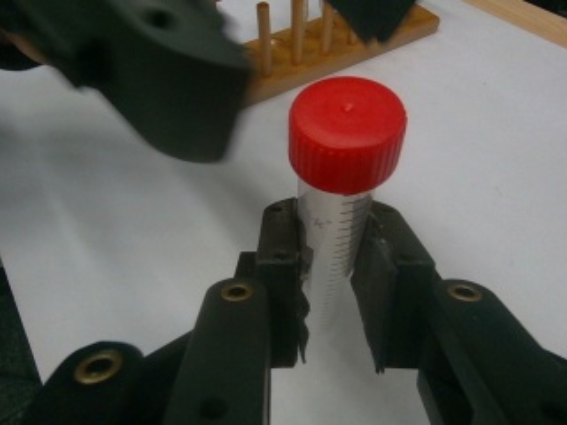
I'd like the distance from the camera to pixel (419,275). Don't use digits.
seventy-three millimetres
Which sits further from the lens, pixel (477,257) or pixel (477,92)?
pixel (477,92)
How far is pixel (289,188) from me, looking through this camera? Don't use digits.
two hundred seventy-four millimetres
